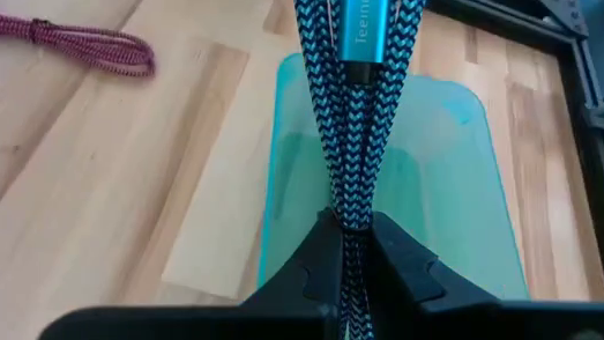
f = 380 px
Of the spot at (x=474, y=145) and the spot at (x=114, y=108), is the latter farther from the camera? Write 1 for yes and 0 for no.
0
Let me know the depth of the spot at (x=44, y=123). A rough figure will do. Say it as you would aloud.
Two hundred thirty-two millimetres.
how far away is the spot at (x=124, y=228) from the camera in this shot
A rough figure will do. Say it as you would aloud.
Two hundred twelve millimetres.
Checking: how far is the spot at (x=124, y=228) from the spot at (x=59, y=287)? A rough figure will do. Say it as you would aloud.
Forty millimetres.
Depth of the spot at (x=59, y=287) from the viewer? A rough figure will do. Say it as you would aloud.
One hundred ninety-two millimetres.
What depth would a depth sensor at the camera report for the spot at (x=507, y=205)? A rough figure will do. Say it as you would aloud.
Two hundred seventy-four millimetres.
